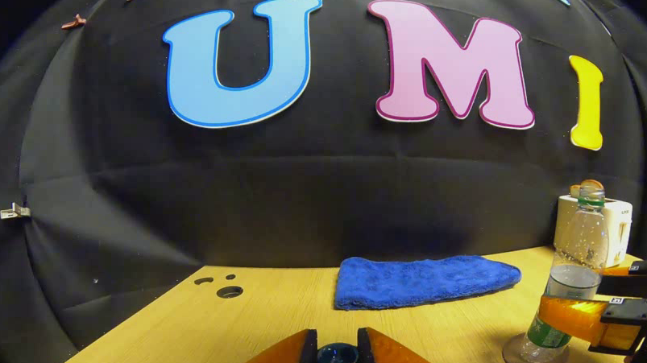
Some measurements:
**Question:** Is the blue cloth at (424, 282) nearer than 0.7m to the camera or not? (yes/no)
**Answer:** Yes

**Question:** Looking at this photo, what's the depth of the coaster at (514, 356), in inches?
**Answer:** Around 6.3in

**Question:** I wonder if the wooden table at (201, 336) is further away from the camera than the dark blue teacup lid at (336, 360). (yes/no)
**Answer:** Yes

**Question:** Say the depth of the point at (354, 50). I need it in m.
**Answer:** Around 0.408m

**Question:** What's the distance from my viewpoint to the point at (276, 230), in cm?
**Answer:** Around 50.8cm

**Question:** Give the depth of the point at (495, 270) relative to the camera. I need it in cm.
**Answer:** Around 36.5cm

